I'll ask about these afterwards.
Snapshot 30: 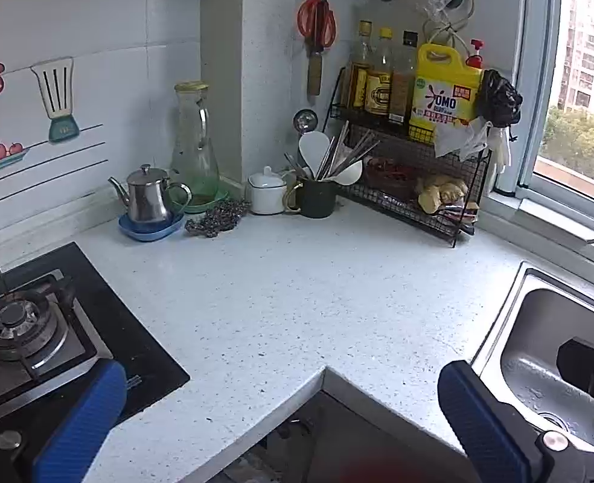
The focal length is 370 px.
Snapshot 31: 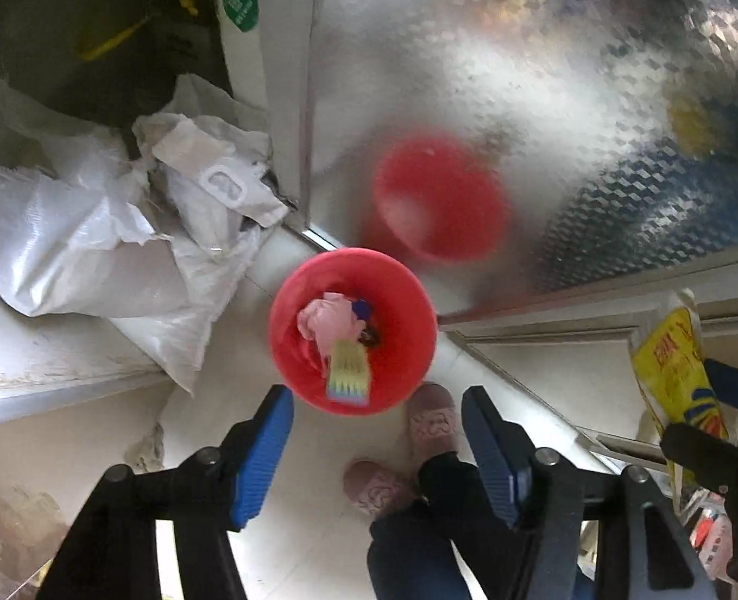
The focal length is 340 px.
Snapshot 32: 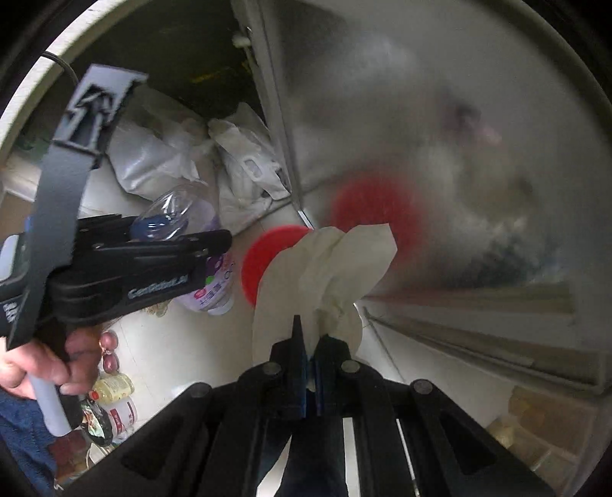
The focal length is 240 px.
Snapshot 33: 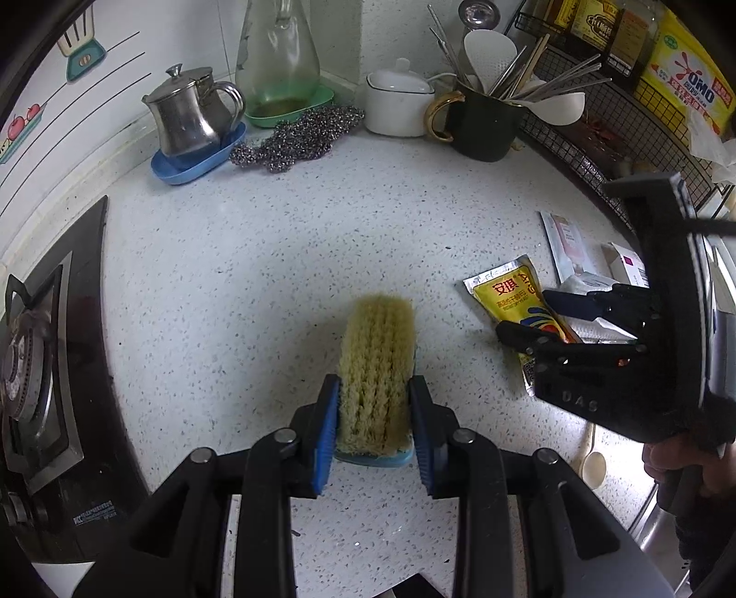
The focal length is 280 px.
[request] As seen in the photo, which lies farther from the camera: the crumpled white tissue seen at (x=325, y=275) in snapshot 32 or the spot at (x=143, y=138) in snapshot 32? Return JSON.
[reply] {"value": "spot at (x=143, y=138) in snapshot 32"}
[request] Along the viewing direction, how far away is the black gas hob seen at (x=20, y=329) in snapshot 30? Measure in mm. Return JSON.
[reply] {"value_mm": 376}
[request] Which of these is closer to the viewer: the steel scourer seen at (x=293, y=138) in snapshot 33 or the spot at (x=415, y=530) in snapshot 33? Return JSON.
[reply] {"value": "spot at (x=415, y=530) in snapshot 33"}
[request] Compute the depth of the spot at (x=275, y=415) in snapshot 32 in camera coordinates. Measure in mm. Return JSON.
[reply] {"value_mm": 65}
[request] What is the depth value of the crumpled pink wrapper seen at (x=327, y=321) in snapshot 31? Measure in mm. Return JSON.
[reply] {"value_mm": 569}
